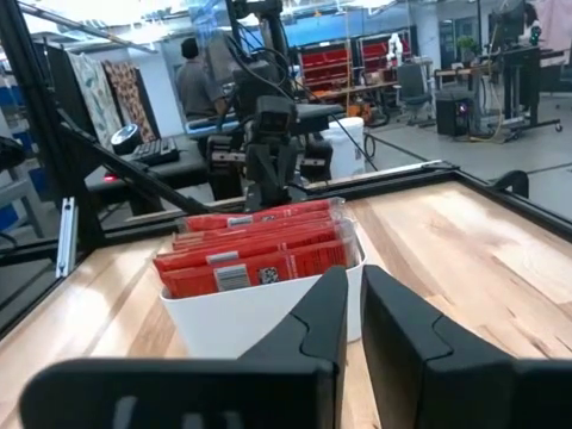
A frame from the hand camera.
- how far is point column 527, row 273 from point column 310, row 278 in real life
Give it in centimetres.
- 25.4 cm
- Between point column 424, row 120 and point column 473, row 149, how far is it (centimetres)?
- 112.1 cm
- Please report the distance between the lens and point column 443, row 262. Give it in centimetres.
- 46.7 cm
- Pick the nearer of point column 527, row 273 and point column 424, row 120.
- Point column 527, row 273
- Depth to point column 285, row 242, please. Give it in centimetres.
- 34.8 cm
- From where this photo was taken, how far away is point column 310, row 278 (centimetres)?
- 34.3 cm
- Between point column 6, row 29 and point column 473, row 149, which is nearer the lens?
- Point column 6, row 29
